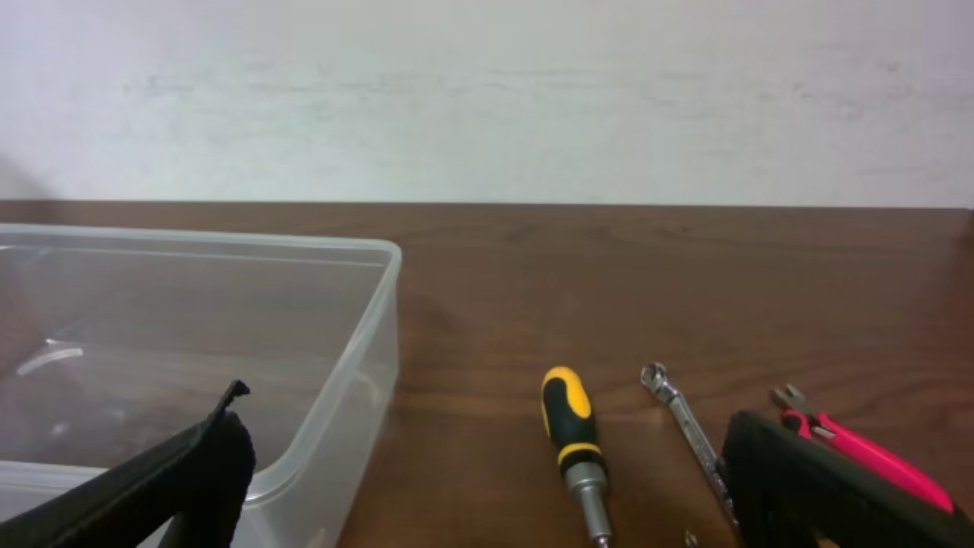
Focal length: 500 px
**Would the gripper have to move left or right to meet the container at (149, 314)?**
left

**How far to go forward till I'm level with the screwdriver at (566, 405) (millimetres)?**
159 millimetres

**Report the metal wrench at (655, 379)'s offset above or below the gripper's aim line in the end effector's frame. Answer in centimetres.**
13.7 centimetres down

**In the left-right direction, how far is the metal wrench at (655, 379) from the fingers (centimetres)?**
11.7 centimetres right

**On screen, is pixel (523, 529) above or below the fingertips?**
below

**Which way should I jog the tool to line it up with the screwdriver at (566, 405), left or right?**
right

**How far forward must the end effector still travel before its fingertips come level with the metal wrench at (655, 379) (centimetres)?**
20.6 centimetres

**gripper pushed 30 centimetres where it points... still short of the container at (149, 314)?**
no

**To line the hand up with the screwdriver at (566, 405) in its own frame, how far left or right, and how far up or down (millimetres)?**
48 millimetres right / 120 millimetres down

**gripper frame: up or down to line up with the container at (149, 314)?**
down

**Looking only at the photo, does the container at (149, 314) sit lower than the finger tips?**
no

